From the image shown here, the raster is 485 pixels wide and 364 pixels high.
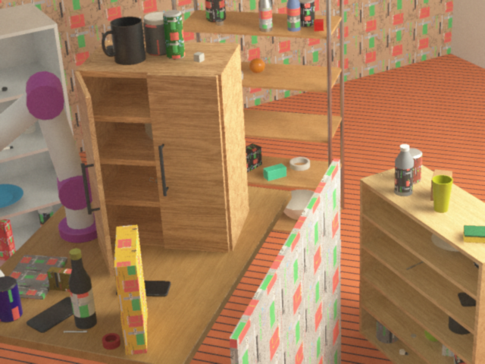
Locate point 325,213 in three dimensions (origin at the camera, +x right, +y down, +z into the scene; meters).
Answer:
(0.261, 0.099, 3.056)

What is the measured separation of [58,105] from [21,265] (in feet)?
1.634

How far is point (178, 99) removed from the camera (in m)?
2.730

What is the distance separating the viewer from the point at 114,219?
3.101 meters

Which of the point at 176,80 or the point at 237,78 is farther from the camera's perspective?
the point at 237,78

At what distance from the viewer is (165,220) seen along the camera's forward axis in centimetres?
293.2

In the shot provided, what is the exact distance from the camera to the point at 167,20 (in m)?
2.750

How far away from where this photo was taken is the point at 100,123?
2.935 m

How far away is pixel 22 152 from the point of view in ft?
12.162

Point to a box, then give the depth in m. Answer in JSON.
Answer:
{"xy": [59, 278], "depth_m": 2.790}

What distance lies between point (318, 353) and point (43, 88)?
1.233m

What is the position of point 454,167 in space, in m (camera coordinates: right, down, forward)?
(1.083, -0.076, 4.968)

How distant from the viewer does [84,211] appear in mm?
3028

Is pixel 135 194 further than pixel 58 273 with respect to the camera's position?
Yes

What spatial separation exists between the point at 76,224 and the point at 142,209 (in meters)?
0.237

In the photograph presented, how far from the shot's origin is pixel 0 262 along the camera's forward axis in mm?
3918

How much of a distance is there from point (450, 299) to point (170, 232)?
99.4cm

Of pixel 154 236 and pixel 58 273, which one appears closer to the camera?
pixel 58 273
